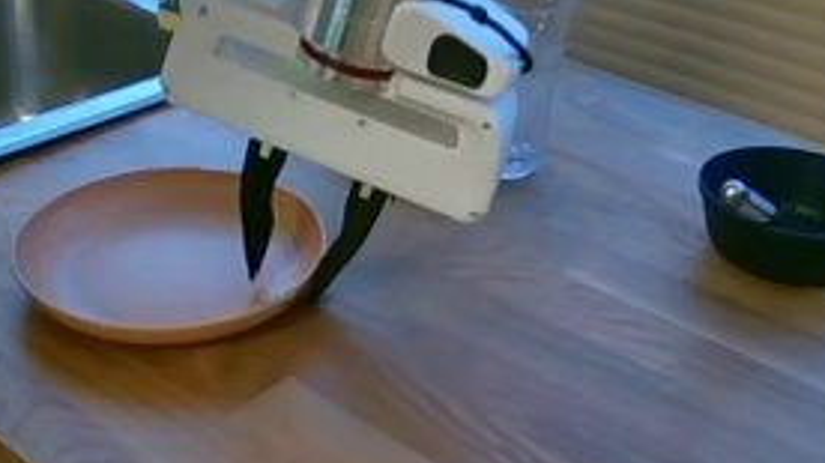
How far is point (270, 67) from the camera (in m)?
0.633
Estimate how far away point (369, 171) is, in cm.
63.9
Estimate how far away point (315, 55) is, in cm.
60.7
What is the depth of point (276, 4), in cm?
62.5
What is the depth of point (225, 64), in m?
0.639
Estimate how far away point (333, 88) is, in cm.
62.6
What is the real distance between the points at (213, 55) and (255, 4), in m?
0.038
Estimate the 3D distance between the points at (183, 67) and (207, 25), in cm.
3.0
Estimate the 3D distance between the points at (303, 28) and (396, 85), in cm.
5.7
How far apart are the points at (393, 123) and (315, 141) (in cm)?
4.6
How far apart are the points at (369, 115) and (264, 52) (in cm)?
6.6
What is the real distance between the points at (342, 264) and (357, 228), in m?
0.026
